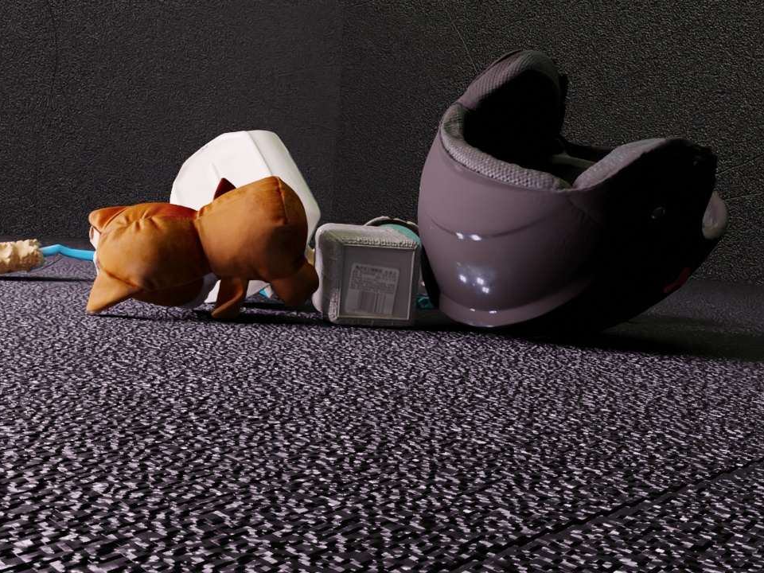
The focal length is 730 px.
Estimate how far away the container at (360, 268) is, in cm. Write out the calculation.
Edges: (315, 270), (420, 270)
Actual size ≈ 9.9 cm
Size in the image = 420 - 315 = 105 px
Depth = focal length * actual size / size in the image = 730 * 9.9 / 105 = 68.8 cm
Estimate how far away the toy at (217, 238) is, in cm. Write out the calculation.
Edges: (87, 309), (314, 268)
Actual size ≈ 20.7 cm
Size in the image = sqrt((314 - 87)^2 + (309 - 268)^2) = 231 px
Depth = focal length * actual size / size in the image = 730 * 20.7 / 231 = 65.4 cm
